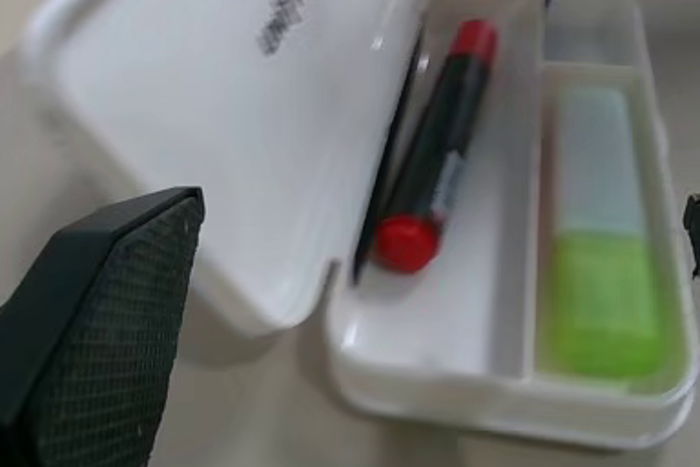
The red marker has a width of 0.7 inches.
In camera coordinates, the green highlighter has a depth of 6.9 inches.
